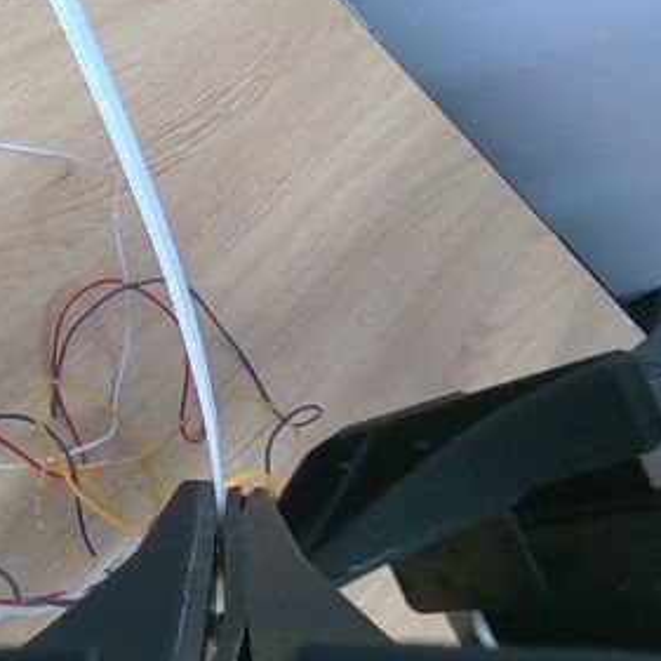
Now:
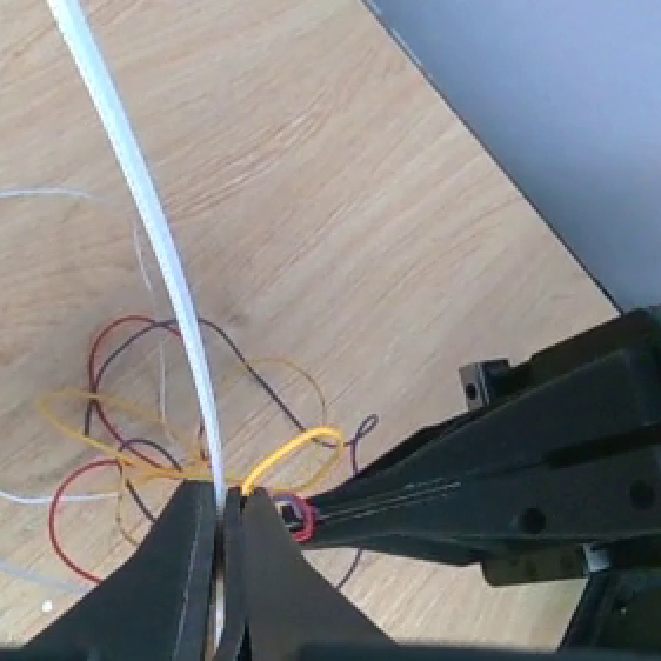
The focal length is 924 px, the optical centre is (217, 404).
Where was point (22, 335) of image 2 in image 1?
out of view
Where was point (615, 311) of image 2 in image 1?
[582, 268]
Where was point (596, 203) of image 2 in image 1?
[556, 159]
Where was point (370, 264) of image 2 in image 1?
[326, 231]
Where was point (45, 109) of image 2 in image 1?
out of view
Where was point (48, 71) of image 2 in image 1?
out of view
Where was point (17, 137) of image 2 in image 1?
out of view
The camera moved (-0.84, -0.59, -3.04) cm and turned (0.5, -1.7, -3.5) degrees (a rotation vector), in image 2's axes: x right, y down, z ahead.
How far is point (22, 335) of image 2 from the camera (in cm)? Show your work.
In image 1: out of view, so can't triangulate
Depth by eye ≈ 43.2 cm
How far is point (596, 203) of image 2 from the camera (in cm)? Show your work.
In image 1: (556, 159)
Lens distortion: small
Corrected for the turn = (556, 159) rotated by (-0.5, 1.7, 3.5) degrees = (601, 187)
Shift in y = 187 − 203 = -16 px
Pixels from centre = 187 − 404 = -217 px
Depth = (focal length × move down − pixels from centre × move ahead) ÷ shift = (924 × (-0.59) − (-217) × (-3.04)) ÷ (-16) = (-545.16 − 659.68) ÷ (-16) = -1204.84 ÷ (-16) = 75.3 cm
